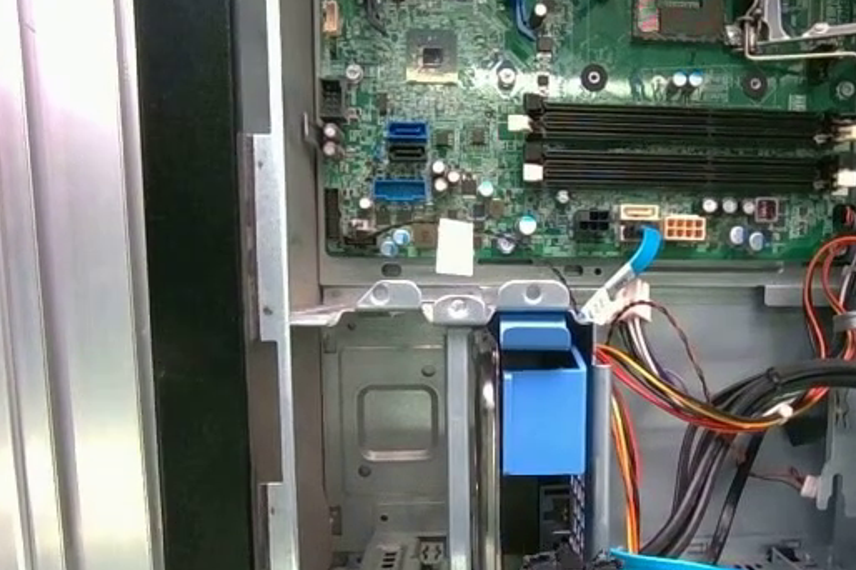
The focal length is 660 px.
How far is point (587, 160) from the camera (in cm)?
30.2
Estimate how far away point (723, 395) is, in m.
0.288
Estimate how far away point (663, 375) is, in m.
0.299
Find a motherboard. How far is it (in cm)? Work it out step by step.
Position in the image: (558, 95)
Edges: (320, 101), (855, 101)
Span in the image = 855 - 320 = 535 px
Actual span ≈ 25.1 cm
Depth = focal length · actual span / span in the image = 660 · 25.1 / 535 = 31.0 cm
